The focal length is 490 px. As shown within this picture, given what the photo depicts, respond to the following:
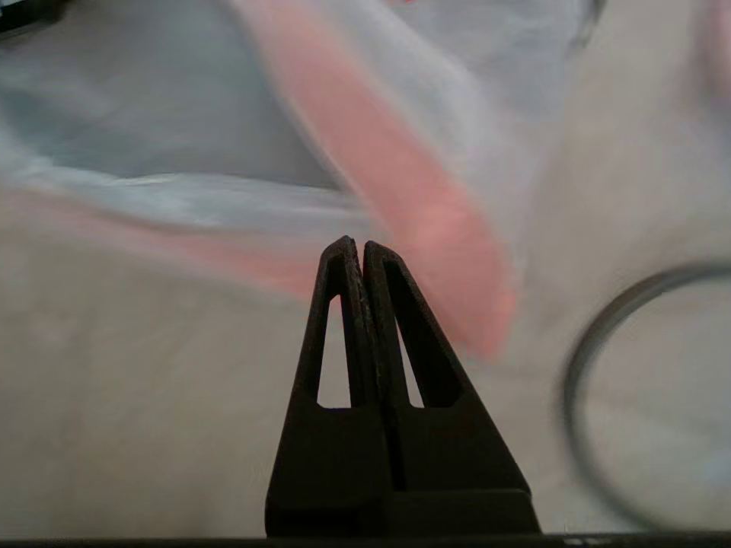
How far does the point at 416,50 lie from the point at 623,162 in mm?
198

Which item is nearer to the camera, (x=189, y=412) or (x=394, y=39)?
(x=394, y=39)

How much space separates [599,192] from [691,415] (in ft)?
0.694

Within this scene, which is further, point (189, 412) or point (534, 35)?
point (189, 412)

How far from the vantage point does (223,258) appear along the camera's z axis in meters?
0.458

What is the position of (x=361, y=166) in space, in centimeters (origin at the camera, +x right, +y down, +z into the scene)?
(-0.5, -9.4, 43.1)

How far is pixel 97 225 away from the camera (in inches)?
18.24

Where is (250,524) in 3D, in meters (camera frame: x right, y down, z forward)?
(-0.119, 0.258, 0.493)

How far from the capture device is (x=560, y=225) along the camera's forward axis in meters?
0.436

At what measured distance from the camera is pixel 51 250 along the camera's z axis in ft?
1.549

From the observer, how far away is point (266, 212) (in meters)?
0.443

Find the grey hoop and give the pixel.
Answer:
(601, 396)

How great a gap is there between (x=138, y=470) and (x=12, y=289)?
0.232 m

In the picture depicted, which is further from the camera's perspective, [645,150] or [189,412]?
[189,412]

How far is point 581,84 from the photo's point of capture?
1.379 feet

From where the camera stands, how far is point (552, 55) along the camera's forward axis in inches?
16.50

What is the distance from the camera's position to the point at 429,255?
445mm

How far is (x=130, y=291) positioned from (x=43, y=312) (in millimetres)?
103
